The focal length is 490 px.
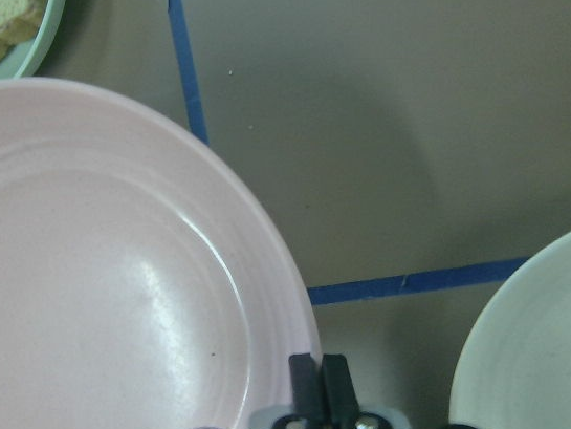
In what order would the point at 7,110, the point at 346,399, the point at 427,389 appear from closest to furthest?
the point at 346,399 → the point at 7,110 → the point at 427,389

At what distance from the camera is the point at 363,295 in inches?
10.15

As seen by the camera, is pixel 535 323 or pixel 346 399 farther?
pixel 535 323

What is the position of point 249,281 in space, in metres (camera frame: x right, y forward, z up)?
(-0.016, 0.216, -0.030)

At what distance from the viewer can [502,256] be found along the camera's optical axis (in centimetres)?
23.4

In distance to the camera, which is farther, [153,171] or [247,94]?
[247,94]

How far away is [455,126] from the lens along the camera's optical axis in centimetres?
23.7

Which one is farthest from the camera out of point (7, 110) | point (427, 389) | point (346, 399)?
point (427, 389)

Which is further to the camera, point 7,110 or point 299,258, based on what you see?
point 299,258

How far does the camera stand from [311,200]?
26.3 centimetres

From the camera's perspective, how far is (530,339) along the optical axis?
0.222m

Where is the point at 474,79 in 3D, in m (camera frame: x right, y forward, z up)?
(0.090, 0.233, 0.065)

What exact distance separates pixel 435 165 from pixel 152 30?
7.09 inches

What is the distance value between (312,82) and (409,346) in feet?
0.482

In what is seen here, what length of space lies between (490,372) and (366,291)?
0.069 m

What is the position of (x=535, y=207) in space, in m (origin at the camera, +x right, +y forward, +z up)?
(0.117, 0.228, 0.003)

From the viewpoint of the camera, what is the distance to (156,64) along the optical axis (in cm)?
28.7

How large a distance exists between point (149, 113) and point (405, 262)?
5.67 inches

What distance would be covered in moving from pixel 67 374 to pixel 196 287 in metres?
0.074

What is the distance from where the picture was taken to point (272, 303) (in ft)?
0.690

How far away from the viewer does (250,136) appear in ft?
0.890

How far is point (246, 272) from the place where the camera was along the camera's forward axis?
0.706ft

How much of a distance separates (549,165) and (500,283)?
0.060 metres
